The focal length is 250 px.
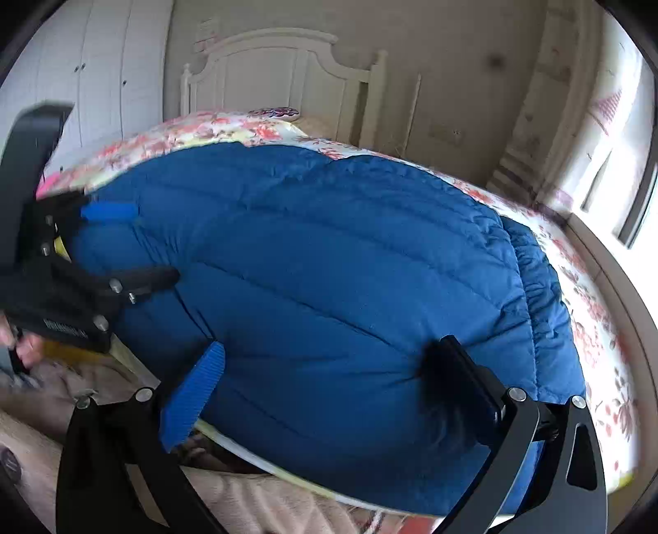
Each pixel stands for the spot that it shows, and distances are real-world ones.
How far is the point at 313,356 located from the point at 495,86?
1.325 m

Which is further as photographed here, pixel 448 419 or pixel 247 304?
pixel 247 304

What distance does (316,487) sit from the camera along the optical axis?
0.077m

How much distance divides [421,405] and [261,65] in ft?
5.305

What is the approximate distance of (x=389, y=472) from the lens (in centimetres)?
7.6

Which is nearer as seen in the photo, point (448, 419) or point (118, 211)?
point (448, 419)

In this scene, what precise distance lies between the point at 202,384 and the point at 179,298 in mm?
60

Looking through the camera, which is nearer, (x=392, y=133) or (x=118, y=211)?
(x=118, y=211)

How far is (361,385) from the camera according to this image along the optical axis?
0.100 meters

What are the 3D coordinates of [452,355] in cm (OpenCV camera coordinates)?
(5.1, 3.6, 9.4)

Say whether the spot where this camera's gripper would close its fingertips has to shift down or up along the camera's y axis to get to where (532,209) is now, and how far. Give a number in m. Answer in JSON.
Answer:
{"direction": "up", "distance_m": 0.193}

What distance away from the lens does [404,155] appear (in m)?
1.119

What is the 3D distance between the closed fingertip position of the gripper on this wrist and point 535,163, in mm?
974

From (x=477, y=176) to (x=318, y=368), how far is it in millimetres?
1277

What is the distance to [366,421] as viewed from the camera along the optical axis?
0.295 feet

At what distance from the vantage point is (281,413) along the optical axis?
9.0cm

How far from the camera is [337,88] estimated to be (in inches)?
40.41

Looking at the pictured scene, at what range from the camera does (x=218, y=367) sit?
9.5cm

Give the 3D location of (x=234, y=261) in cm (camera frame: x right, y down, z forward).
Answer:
(-5.7, -0.6, 14.2)

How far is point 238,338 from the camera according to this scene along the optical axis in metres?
0.110

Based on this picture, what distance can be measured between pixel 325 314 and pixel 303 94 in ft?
4.470

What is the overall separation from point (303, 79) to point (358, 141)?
46.3cm

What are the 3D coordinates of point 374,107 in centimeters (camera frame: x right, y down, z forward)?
(20.7, -77.6, 101.8)

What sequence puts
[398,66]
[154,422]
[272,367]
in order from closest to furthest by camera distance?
1. [154,422]
2. [272,367]
3. [398,66]

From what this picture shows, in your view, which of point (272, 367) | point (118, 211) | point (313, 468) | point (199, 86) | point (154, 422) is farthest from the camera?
point (199, 86)

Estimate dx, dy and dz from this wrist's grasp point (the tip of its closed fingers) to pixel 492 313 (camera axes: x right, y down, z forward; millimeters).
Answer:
(97, -10, 2)

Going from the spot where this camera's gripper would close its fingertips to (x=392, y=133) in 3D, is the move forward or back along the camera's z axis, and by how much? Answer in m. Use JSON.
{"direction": "forward", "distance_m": 0.952}
